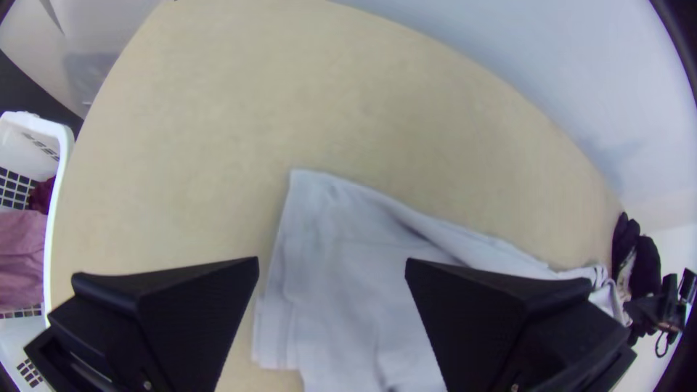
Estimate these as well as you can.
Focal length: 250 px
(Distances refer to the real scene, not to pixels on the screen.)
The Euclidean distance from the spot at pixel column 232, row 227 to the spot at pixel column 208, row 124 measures 3.3 inches.
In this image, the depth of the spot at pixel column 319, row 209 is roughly 7.2 inches.
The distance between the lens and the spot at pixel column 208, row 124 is 7.0 inches.
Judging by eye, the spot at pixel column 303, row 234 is 7.0 inches from the camera.
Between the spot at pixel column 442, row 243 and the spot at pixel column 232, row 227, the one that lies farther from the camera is the spot at pixel column 442, row 243.
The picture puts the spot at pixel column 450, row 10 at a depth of 8.0 inches.
